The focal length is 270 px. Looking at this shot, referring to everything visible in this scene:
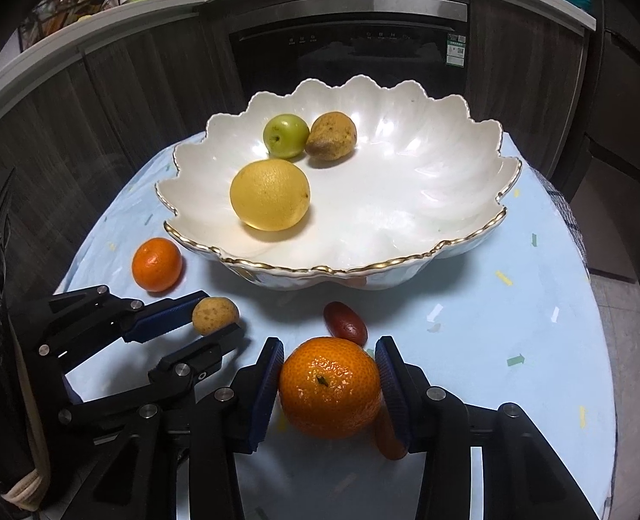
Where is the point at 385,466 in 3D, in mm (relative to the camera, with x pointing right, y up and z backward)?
(33, -106, -103)

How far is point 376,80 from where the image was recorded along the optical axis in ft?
1.770

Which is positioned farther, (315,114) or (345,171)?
(315,114)

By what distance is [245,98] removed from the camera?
0.653m

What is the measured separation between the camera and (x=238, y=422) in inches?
2.63

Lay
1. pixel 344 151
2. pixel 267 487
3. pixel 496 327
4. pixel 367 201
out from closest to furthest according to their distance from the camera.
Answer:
pixel 267 487 → pixel 496 327 → pixel 367 201 → pixel 344 151

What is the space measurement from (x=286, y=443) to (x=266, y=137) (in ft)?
0.873

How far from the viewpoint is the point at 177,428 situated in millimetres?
62

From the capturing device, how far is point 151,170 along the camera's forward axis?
1.096 ft

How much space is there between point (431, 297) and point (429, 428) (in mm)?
111

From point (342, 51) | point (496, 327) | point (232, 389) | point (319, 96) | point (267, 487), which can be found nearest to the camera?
point (232, 389)

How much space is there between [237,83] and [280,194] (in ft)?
2.215

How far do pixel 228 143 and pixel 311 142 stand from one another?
93 millimetres

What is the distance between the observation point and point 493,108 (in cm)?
48.6

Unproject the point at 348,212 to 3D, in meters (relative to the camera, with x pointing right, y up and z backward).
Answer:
(0.023, 0.039, -0.211)

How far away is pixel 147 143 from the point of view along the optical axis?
1.409ft

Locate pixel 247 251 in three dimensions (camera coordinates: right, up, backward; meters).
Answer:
(-0.054, 0.007, -0.191)

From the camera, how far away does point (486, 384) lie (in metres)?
0.118

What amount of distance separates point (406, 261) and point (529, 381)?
11.8cm

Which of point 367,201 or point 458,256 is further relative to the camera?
point 367,201

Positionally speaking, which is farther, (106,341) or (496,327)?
(496,327)

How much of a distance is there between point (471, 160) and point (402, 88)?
0.131m

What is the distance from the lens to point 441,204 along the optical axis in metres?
0.195
